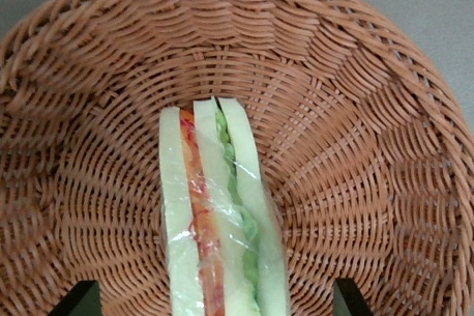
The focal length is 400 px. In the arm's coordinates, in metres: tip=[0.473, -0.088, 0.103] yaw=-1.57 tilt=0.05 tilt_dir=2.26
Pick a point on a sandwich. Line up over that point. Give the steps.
Sandwich: pixel (225, 248)
Going straight down, the gripper lands at: (238, 281)
Error right in the picture ≈ -0.006 m
Error up in the picture ≈ 0.010 m
Picture right, in the arm's axes = (cos(yaw), sin(yaw)) = (cos(-1.57), sin(-1.57)) = (0.001, -1.000)
Picture up, in the arm's axes = (-sin(yaw), cos(yaw)) = (1.000, 0.001)
Move = error right · picture right + error up · picture up = -0.006 · (0.001, -1.000) + 0.010 · (1.000, 0.001) = (0.010, 0.006) m
New position = tip + move = (0.473, -0.088) + (0.010, 0.006) = (0.483, -0.082) m
Distance to move = √(0.010² + 0.006²) = 0.012 m
Lined up already (within 0.02 m)? 0.012 < 0.02, so yes
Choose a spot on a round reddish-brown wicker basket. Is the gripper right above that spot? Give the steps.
Round reddish-brown wicker basket: pixel (52, 198)
Going straight down, the gripper lands at: (238, 281)
Error right in the picture ≈ -0.129 m
Error up in the picture ≈ 0.005 m
Picture right, in the arm's axes = (cos(yaw), sin(yaw)) = (cos(-1.57), sin(-1.57)) = (0.001, -1.000)
Picture up, in the arm's axes = (-sin(yaw), cos(yaw)) = (1.000, 0.001)
Move = error right · picture right + error up · picture up = -0.129 · (0.001, -1.000) + 0.005 · (1.000, 0.001) = (0.005, 0.129) m
New position = tip + move = (0.473, -0.088) + (0.005, 0.129) = (0.478, 0.041) m
Distance to move = √(0.005² + 0.129²) = 0.129 m
Lined up (within 0.02 m)? 0.129 ≥ 0.02, so no
